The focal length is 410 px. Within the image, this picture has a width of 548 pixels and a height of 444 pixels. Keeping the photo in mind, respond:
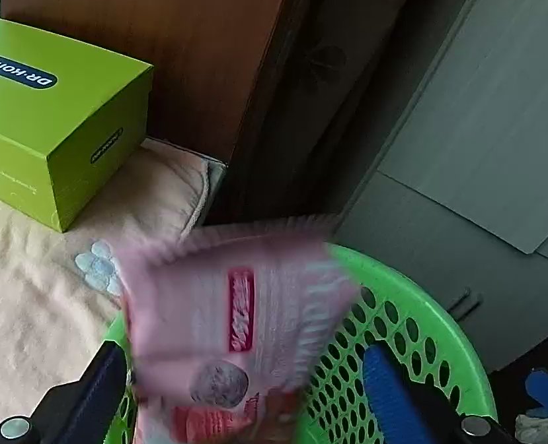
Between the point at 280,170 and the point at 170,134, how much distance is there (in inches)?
16.90

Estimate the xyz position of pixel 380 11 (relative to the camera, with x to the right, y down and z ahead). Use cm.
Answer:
(17.2, -33.3, 56.7)

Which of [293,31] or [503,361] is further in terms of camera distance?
[503,361]

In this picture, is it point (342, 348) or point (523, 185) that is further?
point (523, 185)

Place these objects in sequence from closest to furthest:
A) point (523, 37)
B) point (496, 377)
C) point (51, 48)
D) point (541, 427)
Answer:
point (51, 48), point (523, 37), point (541, 427), point (496, 377)

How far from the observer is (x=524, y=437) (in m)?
0.609

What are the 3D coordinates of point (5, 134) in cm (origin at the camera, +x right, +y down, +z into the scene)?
(-18.6, -6.5, 23.5)

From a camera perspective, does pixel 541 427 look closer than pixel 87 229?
No

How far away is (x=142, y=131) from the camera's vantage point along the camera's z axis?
1.222ft

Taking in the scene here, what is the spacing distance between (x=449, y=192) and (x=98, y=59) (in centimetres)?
56.9

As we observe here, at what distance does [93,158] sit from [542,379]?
0.350 metres

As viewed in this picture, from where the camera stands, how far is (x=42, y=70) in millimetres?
284

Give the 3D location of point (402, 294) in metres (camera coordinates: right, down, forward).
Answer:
(0.104, 0.058, 0.315)

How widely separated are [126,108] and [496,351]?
105.6 cm

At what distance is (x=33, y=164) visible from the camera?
24.3cm

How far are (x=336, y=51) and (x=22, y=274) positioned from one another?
56.6 centimetres

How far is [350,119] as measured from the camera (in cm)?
74.9

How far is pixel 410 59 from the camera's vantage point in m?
0.585

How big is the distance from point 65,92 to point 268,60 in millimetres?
177

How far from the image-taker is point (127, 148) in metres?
0.359

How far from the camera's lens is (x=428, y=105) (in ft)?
1.832

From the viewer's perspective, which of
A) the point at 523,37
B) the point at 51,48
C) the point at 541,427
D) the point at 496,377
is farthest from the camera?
the point at 496,377

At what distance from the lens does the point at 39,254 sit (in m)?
0.277
